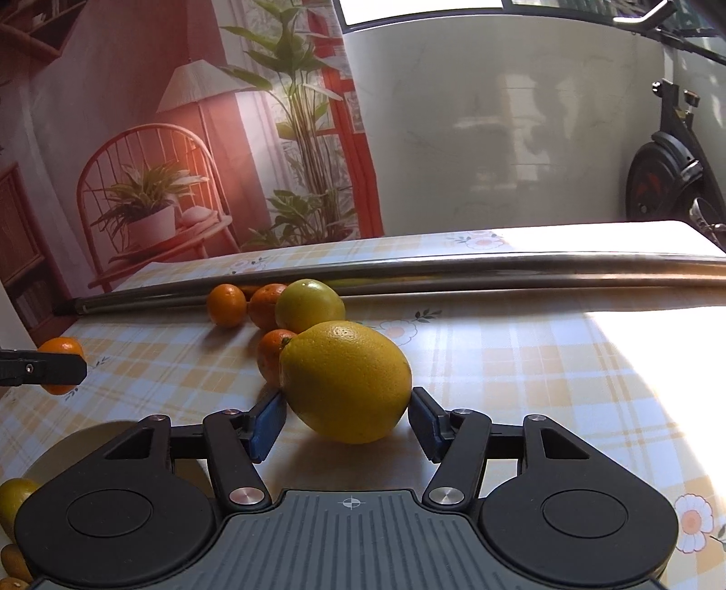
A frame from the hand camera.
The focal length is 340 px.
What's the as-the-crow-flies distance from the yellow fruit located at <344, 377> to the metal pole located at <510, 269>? Around 6.8 in.
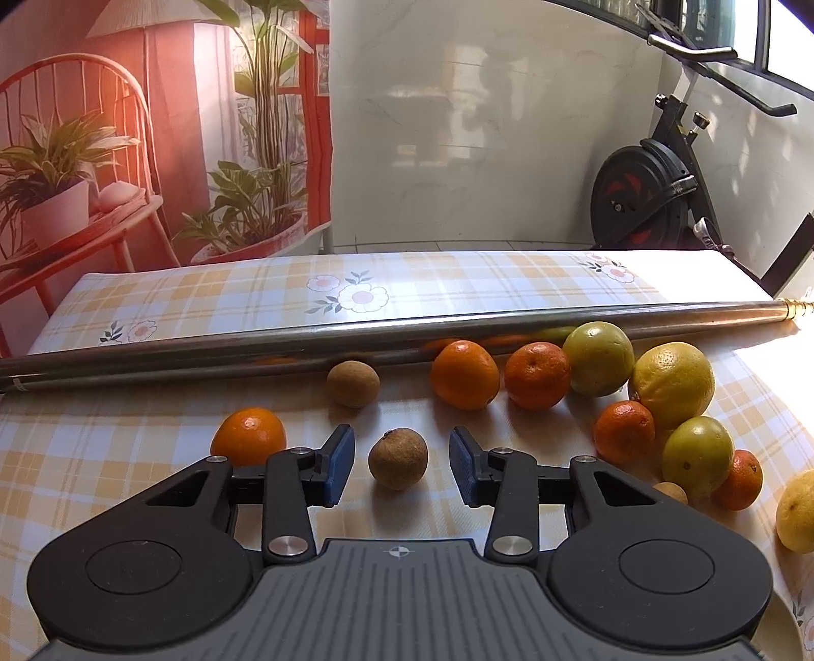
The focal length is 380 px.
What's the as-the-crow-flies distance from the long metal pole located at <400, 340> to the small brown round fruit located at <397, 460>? Around 3.2 in.
